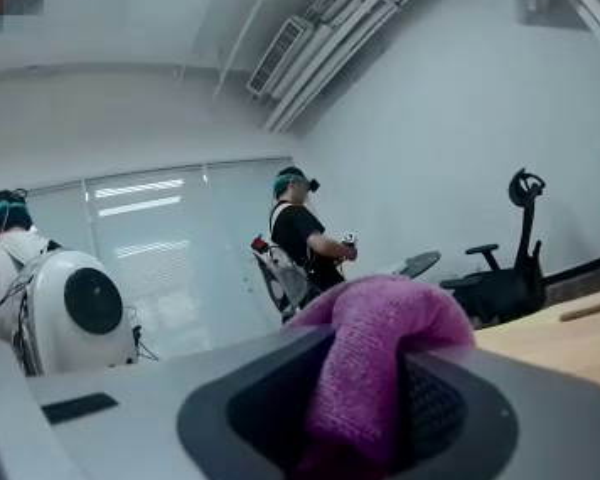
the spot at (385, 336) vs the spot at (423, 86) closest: The spot at (385, 336)
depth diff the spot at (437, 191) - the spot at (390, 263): -2.0 feet
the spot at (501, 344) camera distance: 1.4 feet
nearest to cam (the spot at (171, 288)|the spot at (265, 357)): The spot at (265, 357)
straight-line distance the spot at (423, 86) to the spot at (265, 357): 7.9 feet
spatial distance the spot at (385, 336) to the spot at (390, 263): 8.7 feet
